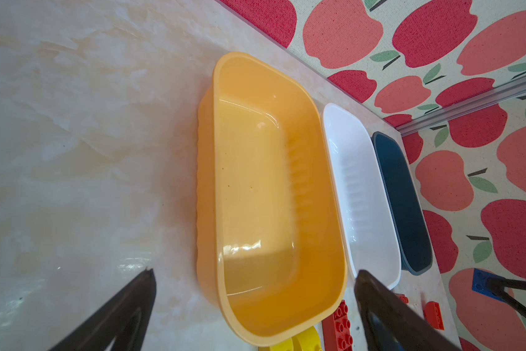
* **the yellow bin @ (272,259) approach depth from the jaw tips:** 10.9 cm
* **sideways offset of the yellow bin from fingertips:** right: 2.3 cm
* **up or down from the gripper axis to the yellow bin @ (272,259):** down
